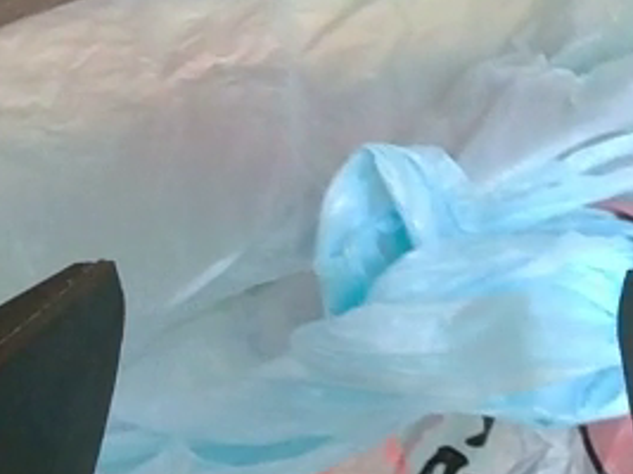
Q: Is the knot @ column 496, row 240 or the spot at pixel column 36, row 387 the nearer one?
[A] the spot at pixel column 36, row 387
[B] the knot @ column 496, row 240
A: A
Q: Estimate the real-world distance between the spot at pixel column 178, row 394 and the knot @ column 496, row 240.
[A] 3.1 cm
[B] 1.9 cm
[C] 4.8 cm
[D] 7.6 cm
A: D
Q: How far is the spot at pixel column 214, row 195 from me, looking through this camera?
[A] 4.0 cm
[B] 7.3 cm
[C] 24.4 cm
[D] 13.4 cm
A: C
